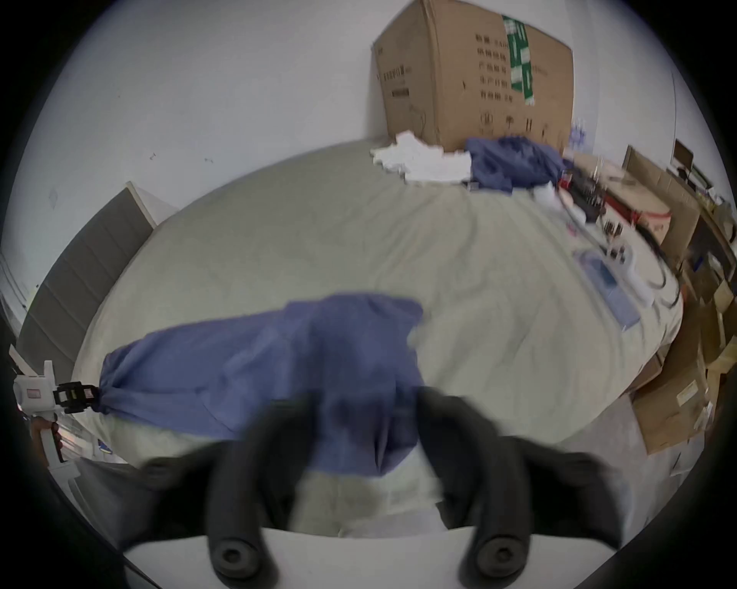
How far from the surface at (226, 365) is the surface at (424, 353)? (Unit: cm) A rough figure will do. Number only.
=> 23
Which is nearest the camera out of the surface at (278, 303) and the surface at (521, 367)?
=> surface at (521, 367)
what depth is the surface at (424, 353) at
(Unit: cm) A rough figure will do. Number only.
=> 20
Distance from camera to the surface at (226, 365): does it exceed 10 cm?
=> yes
